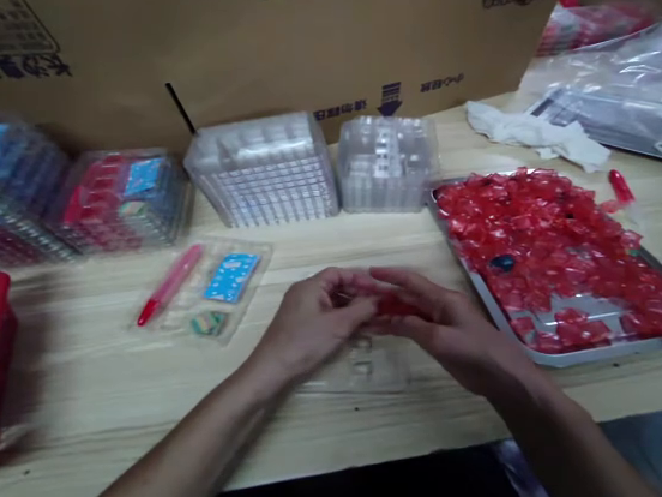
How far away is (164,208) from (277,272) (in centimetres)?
16.8

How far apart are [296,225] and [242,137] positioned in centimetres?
16.3

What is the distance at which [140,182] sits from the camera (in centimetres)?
45.3

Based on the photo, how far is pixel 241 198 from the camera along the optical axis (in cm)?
46.4

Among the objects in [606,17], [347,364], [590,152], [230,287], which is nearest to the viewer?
[347,364]

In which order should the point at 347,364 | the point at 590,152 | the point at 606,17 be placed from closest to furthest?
the point at 347,364
the point at 590,152
the point at 606,17

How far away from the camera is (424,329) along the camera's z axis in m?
0.305

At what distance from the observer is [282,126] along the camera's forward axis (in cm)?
42.4

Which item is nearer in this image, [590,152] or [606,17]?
[590,152]

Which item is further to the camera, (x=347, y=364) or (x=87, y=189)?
(x=87, y=189)

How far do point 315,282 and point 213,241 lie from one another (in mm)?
214

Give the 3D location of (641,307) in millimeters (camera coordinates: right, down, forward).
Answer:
(306, 75, 384)

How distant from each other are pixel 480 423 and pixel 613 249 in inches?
11.16

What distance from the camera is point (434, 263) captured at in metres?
0.444

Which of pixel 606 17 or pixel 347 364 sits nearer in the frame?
pixel 347 364

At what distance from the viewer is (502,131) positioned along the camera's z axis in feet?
1.876

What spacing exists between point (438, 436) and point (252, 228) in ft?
1.112

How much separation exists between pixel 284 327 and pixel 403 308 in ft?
0.362

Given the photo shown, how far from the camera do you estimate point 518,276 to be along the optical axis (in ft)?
1.370

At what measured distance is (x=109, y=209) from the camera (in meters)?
0.437

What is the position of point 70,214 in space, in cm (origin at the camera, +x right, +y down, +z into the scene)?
(-28.1, -5.1, 42.2)

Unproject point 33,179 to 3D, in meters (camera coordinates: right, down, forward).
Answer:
(-0.322, -0.100, 0.416)

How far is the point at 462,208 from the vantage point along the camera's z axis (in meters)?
0.458
